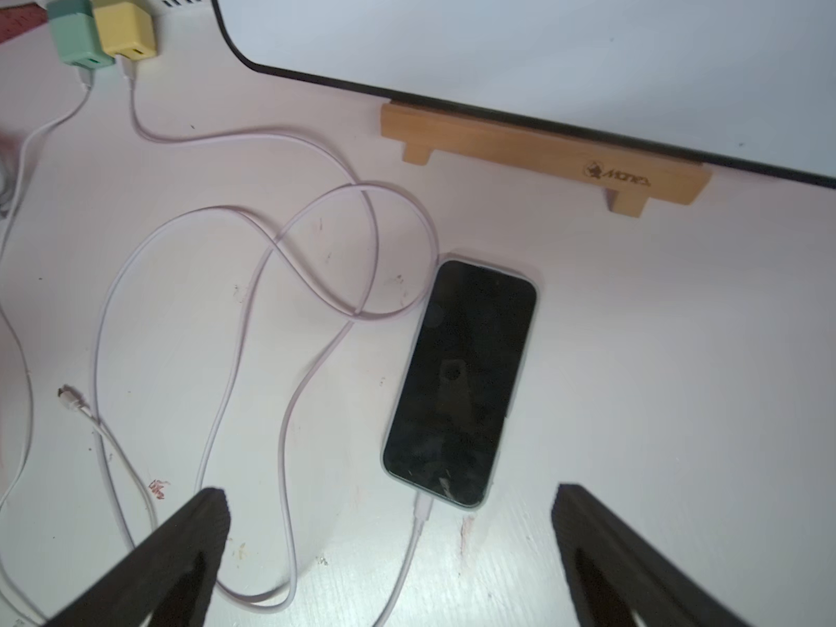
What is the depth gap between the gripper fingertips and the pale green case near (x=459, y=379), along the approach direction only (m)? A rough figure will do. Around 0.13 m forward.
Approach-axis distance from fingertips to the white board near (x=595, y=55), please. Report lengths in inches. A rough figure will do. About 6 in along the axis.
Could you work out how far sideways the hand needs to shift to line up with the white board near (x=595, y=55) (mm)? Something like 108 mm to the right.
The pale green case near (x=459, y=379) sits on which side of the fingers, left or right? Right, no doubt.
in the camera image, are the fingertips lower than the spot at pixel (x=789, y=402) Yes.
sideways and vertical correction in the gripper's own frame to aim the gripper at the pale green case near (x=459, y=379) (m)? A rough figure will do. Go 0.05 m to the right and 0.06 m down.
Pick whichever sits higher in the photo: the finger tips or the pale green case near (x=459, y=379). The pale green case near (x=459, y=379) is higher in the photo.
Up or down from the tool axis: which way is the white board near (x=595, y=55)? To aim directly at the white board near (x=595, y=55), the end effector must shift, in its own frame, up.
